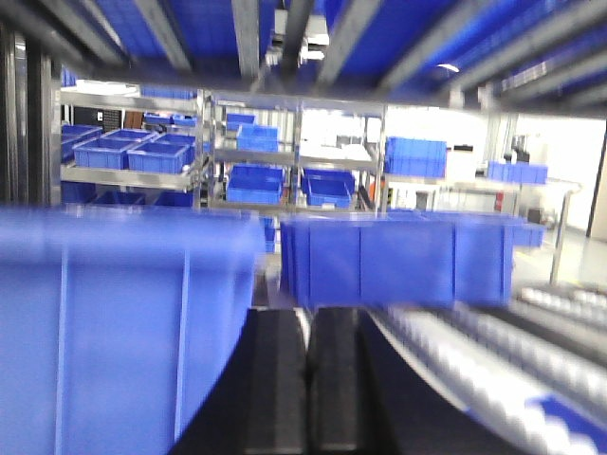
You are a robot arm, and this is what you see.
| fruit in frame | No |
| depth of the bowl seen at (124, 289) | No bowl visible |
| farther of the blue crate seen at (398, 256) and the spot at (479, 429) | The blue crate seen at (398, 256) |
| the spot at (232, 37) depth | 88.3 cm |
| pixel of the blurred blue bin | (114, 322) |
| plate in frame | No |
